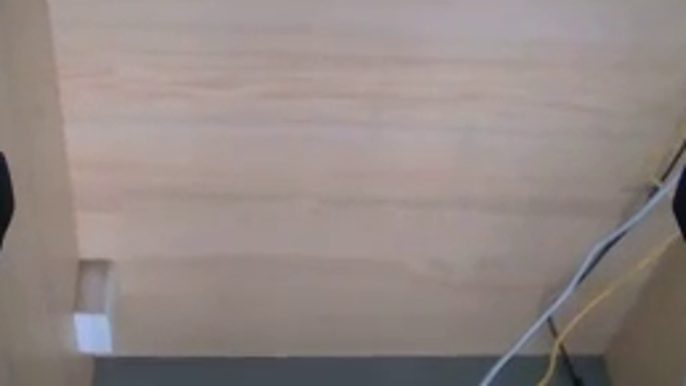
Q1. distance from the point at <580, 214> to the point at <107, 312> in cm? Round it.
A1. 58 cm

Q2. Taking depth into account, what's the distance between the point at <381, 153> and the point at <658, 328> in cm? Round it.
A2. 47 cm

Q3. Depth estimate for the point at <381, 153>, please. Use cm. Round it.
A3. 100 cm

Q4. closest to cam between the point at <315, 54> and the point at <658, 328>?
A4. The point at <315, 54>

